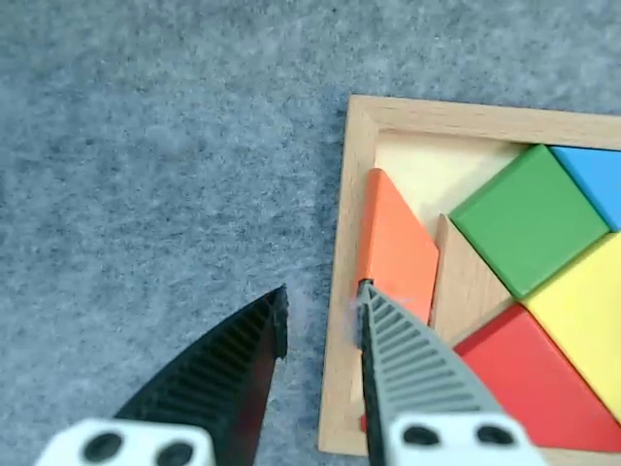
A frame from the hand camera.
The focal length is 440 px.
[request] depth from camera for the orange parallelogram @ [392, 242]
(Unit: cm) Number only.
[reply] 13.1
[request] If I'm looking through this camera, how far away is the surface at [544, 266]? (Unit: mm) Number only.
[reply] 139
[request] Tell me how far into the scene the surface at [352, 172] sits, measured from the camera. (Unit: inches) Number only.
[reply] 5.4
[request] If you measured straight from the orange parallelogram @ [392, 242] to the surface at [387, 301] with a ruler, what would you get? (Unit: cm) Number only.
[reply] 2.1
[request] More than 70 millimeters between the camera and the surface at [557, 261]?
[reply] Yes.
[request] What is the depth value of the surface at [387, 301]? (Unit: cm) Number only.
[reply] 11.8
